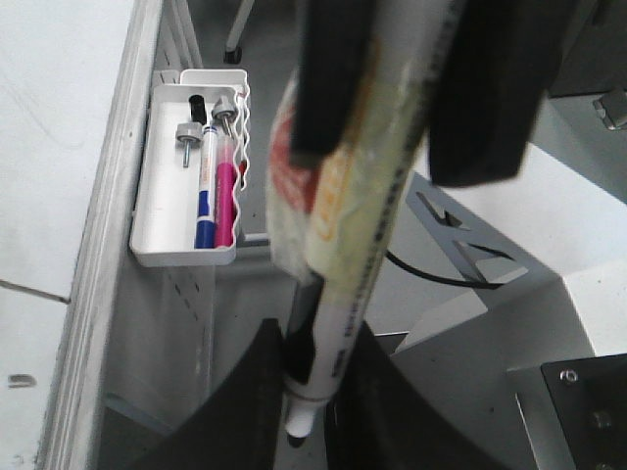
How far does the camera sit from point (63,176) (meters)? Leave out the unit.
0.240
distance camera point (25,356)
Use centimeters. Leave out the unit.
19.6
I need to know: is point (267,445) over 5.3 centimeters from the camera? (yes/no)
yes
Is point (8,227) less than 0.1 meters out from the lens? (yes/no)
no
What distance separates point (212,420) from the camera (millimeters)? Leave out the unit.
72
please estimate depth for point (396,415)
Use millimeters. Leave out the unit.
74
